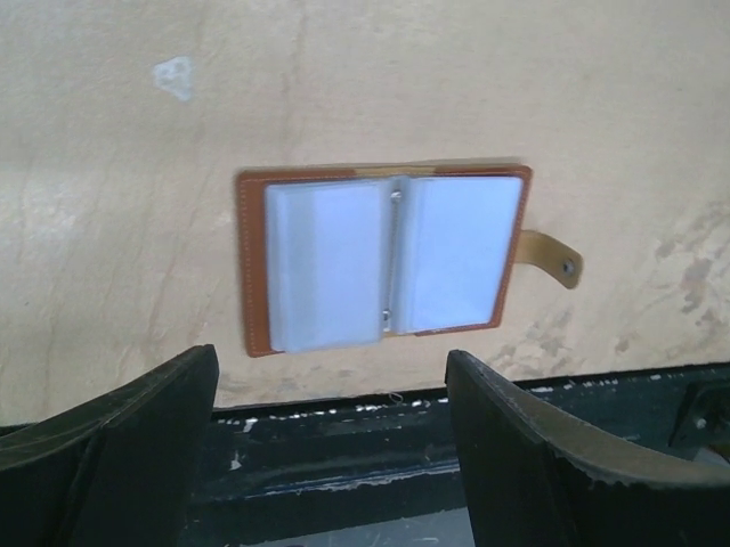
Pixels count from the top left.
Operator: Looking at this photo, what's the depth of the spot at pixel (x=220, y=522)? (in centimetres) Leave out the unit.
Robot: 32
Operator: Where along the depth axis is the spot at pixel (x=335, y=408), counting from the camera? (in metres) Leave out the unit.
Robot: 0.31
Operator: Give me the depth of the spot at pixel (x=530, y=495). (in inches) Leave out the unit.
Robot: 3
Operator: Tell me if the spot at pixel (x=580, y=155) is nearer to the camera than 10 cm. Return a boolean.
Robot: false
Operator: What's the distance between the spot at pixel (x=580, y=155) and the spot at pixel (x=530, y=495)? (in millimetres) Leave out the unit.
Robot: 248
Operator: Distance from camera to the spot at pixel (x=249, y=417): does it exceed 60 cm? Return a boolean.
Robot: false
